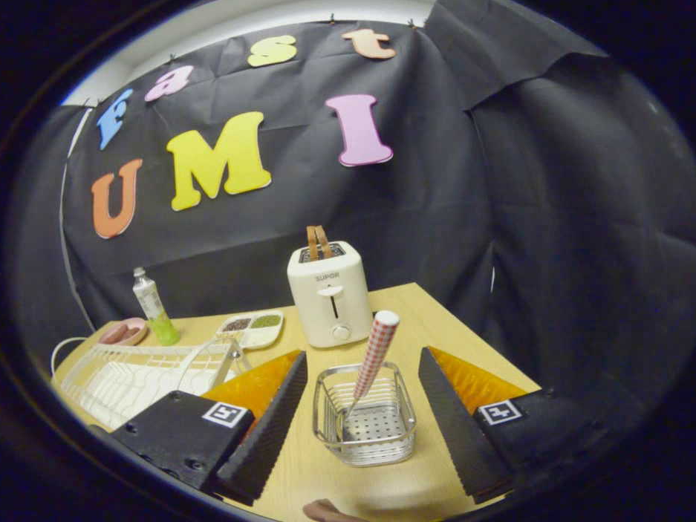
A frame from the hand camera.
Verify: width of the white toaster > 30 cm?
No.
